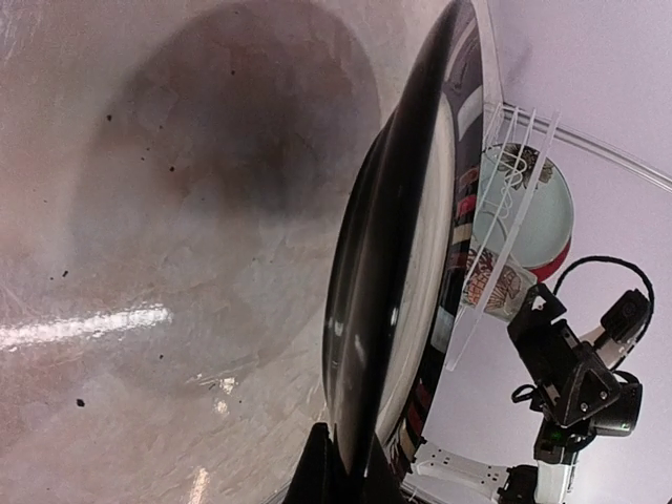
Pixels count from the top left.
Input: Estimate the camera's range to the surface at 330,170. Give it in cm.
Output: 22.6
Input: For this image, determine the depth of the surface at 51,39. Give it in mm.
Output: 69
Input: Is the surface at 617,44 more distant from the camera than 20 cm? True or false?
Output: True.
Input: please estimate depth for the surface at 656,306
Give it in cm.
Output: 63.0
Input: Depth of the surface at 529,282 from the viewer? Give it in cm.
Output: 43.5
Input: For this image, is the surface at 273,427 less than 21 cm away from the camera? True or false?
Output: False.
